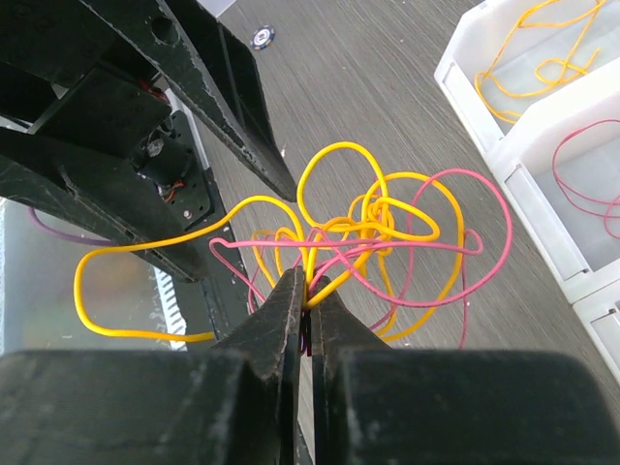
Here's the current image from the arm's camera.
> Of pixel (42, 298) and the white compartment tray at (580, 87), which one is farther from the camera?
pixel (42, 298)
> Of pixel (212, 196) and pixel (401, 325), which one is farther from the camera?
pixel (212, 196)
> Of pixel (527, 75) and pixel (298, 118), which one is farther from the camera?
pixel (298, 118)
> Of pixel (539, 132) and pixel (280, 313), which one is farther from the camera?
pixel (539, 132)
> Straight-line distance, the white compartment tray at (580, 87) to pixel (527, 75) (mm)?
~111 millimeters
